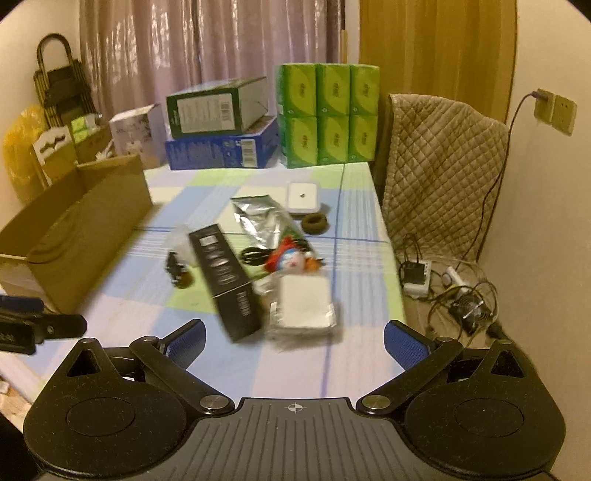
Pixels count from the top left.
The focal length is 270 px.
Prompt: How far away from the viewer does the spot at (240, 280) sit? Answer in cm.
Response: 27.5 centimetres.

Prompt: Say whether the spot at (136, 91) is located less than 76 centimetres from the camera that shot this.
Response: No.

Prompt: How much distance separates the camera from the spot at (259, 375)? Answer in cm.
Response: 27.7 centimetres.

Prompt: Give the depth of the spot at (468, 282) relative to the camera. Answer in cm.
Response: 76.4 centimetres.

Prompt: Depth of the spot at (325, 309) from the viewer? Answer in cm.
Response: 29.5 centimetres.

Prompt: which one closer to camera, the spot at (433, 41) or the spot at (345, 50)?
Response: The spot at (433, 41).

Prompt: Report the point-to-point distance between the spot at (259, 375) and the spot at (325, 309). Answer in cm.
Response: 10.3 centimetres.

